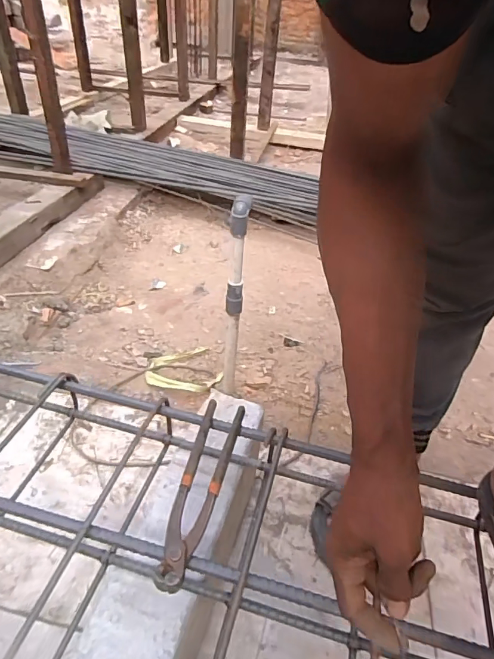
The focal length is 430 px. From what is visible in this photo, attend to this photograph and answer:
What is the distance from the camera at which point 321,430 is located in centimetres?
91.3

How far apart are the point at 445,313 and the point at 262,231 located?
1.108 meters

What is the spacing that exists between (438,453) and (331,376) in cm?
31.2

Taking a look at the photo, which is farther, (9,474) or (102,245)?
(102,245)

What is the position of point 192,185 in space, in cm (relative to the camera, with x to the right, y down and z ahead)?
(-20.9, -55.1, 161.3)

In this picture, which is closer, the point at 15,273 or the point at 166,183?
the point at 15,273

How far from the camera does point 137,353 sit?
111.8cm

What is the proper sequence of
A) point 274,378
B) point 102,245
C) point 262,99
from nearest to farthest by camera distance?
point 274,378
point 102,245
point 262,99

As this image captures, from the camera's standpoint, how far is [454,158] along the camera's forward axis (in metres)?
0.458

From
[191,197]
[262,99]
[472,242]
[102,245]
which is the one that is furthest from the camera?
[262,99]

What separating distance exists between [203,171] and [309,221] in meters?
0.490

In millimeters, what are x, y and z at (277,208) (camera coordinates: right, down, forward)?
(114, -448, 1569)

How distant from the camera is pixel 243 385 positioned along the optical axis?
1047mm

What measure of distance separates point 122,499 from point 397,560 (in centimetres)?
56.6

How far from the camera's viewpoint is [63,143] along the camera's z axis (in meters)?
1.521

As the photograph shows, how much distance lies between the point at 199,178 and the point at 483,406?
125.3 centimetres

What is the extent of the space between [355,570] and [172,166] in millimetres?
1645

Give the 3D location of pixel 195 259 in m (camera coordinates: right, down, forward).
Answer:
(-0.177, -0.242, 1.477)

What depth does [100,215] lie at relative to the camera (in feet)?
4.983

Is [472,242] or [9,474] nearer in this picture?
[472,242]

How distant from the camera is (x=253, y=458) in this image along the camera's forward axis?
2.002ft

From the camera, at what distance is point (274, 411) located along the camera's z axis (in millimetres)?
953

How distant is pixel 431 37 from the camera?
0.187 m
